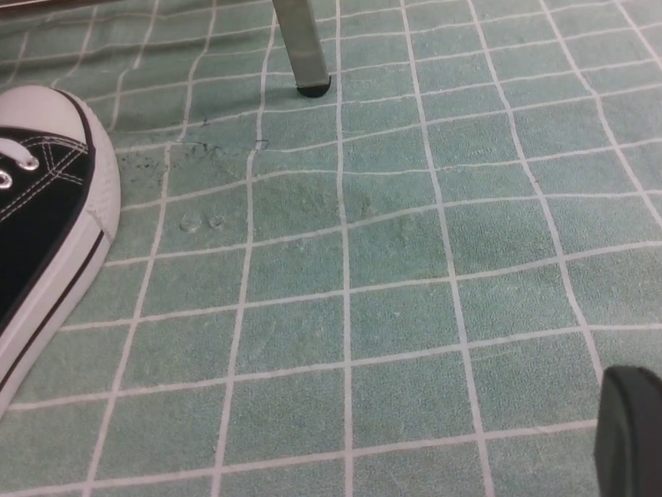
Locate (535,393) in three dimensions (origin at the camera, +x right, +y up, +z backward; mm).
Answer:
(79, -56, -254)

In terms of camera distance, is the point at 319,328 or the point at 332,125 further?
the point at 332,125

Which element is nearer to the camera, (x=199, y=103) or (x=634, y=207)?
(x=634, y=207)

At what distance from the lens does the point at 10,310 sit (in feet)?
0.992

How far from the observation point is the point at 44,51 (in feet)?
1.792

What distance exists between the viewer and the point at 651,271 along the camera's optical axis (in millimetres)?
285

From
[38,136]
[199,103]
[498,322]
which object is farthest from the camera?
[199,103]

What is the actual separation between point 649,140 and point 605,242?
0.271 ft

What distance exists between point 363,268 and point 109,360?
0.398 feet

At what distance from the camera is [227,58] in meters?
0.496

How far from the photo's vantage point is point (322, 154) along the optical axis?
39.1cm

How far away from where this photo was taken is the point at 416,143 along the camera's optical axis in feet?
1.256

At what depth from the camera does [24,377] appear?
31.0cm

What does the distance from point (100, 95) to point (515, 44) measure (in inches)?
11.33

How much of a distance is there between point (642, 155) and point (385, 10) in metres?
0.247

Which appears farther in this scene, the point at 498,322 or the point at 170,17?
the point at 170,17

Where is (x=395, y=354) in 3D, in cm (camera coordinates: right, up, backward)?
(2.7, -4.5, -28.0)

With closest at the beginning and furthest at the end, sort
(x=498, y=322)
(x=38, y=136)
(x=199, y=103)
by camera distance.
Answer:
(x=498, y=322) < (x=38, y=136) < (x=199, y=103)

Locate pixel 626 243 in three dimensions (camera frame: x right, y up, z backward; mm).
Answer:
(135, 2, -299)

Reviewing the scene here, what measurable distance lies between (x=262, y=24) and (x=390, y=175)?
22.5 cm

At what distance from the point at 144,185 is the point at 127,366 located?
0.132 metres

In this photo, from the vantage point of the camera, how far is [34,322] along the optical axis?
0.314m

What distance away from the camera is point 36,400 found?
0.984ft
